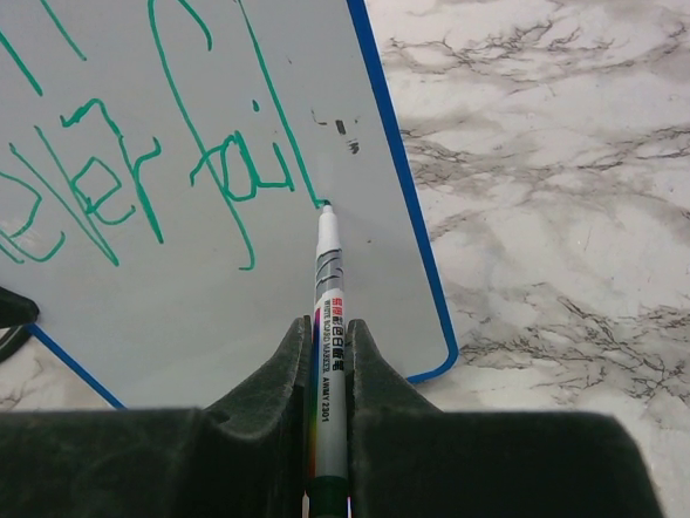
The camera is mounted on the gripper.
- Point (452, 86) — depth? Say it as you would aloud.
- Forty-one centimetres.
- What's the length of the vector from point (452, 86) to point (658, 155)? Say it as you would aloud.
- Seventeen centimetres.
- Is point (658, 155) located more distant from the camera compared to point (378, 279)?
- Yes.
